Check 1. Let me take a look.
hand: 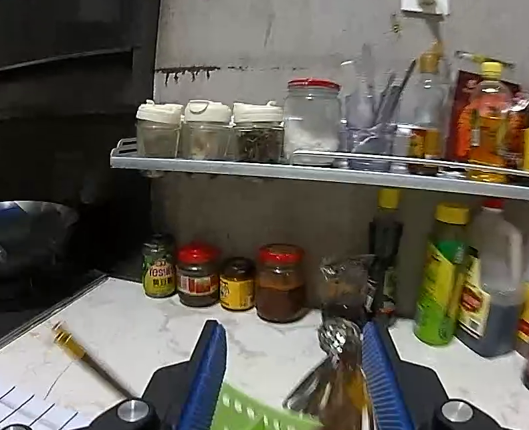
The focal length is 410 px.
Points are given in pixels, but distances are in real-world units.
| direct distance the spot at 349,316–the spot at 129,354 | 38 centimetres |
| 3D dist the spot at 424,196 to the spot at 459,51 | 26 centimetres |
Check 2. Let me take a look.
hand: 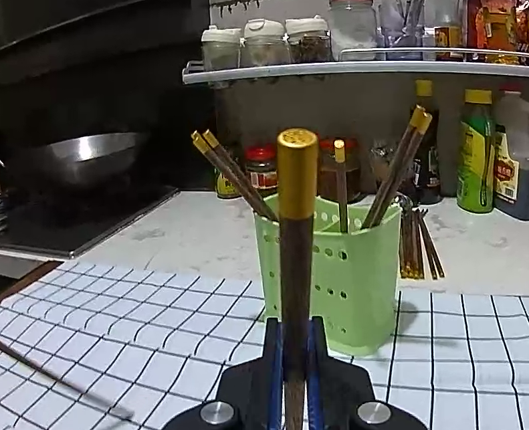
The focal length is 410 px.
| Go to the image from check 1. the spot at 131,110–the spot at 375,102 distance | 46 centimetres |
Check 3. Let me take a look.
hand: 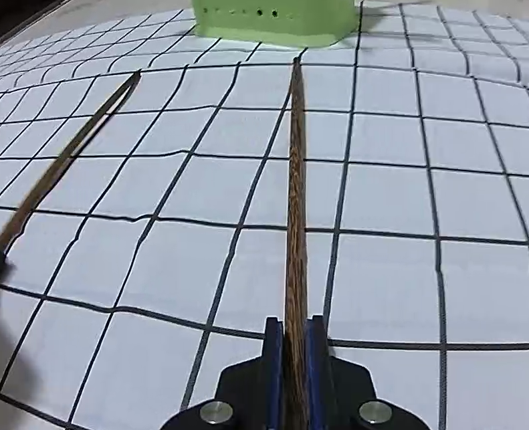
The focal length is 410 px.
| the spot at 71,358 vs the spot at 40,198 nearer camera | The spot at 71,358 |
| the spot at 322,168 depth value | 19 centimetres |
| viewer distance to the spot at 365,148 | 20 centimetres |
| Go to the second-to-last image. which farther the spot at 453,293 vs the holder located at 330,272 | The spot at 453,293 |
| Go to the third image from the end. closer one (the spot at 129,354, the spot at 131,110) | The spot at 129,354 |
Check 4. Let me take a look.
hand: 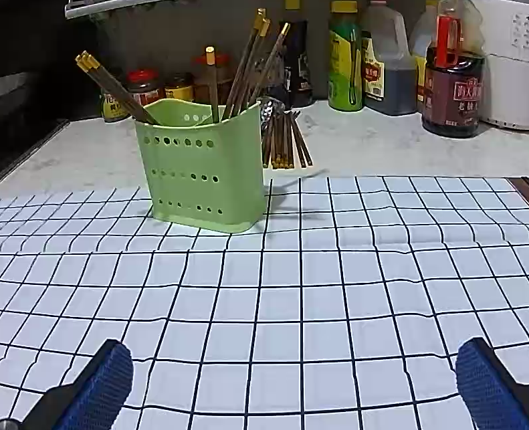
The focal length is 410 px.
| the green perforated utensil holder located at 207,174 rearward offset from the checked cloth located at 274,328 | 11 centimetres |
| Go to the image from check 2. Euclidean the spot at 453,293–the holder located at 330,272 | 21 centimetres |
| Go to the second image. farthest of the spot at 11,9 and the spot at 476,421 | The spot at 11,9 |
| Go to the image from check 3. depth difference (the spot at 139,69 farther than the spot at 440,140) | 10 centimetres |
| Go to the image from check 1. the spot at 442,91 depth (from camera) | 61 centimetres |
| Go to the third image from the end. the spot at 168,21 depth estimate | 87 centimetres |
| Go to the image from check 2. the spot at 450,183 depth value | 81 centimetres |
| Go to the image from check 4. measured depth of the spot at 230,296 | 38 centimetres |
